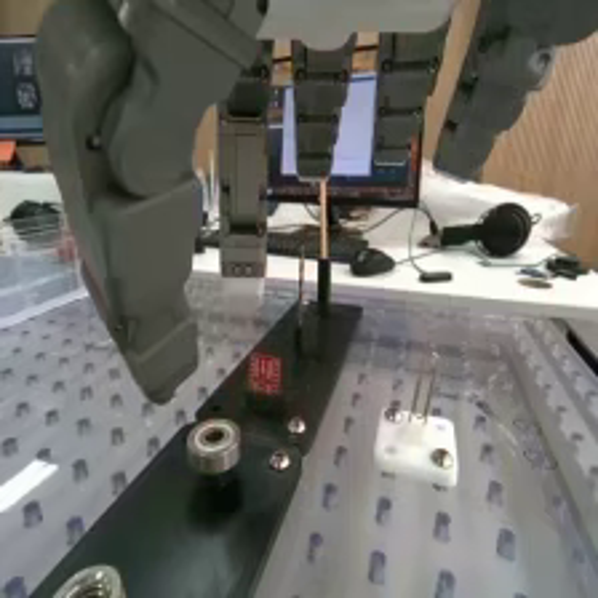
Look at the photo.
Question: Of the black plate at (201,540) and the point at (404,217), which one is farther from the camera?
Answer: The point at (404,217).

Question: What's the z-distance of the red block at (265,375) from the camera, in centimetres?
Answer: 21.1 centimetres.

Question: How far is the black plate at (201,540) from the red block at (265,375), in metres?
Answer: 0.084 metres.

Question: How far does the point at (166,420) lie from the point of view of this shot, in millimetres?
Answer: 212 millimetres.

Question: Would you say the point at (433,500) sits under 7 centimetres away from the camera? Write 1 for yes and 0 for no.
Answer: 0

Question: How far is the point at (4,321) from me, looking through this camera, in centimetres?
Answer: 32.8 centimetres.

